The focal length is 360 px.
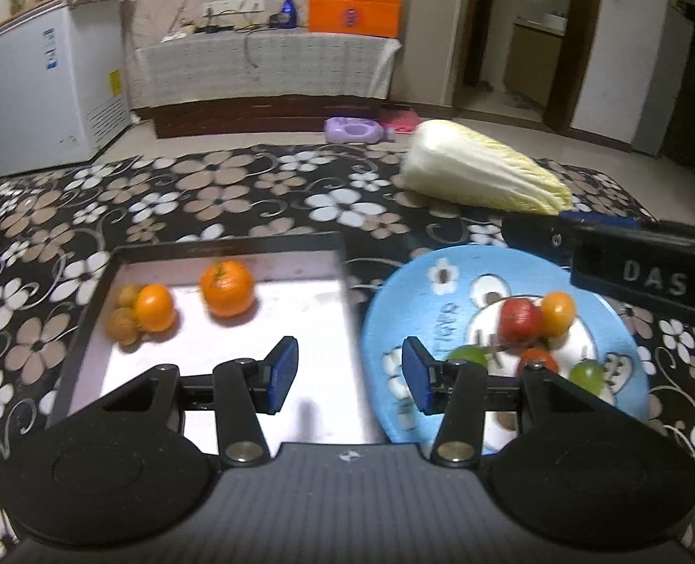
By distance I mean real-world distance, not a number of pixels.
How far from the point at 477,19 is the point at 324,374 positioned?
347.9 centimetres

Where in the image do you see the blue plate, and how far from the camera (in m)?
[400, 306], 0.235 m

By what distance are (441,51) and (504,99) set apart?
128.4 centimetres

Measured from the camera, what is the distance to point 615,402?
188 mm

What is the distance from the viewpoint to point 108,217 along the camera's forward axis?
1.074 feet

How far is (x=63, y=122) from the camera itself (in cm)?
118.2

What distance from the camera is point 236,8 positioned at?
4.768 ft

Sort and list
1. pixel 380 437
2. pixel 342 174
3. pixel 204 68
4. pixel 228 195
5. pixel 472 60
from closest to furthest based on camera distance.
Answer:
pixel 380 437, pixel 228 195, pixel 342 174, pixel 204 68, pixel 472 60

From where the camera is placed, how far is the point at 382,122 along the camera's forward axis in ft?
5.622

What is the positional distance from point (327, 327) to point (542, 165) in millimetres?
475

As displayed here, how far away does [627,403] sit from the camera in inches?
7.04

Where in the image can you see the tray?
[183,360]

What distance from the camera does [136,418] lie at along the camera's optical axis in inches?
2.54

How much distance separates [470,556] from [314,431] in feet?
0.540

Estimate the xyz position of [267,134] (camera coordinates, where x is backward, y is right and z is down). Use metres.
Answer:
(-1.604, -0.391, -0.709)

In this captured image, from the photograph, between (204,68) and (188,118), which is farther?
(188,118)

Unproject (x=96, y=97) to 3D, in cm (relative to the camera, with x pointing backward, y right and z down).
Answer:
(-128.6, -126.7, -90.3)

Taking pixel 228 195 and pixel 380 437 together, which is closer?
pixel 380 437

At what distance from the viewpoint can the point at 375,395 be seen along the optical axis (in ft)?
0.573
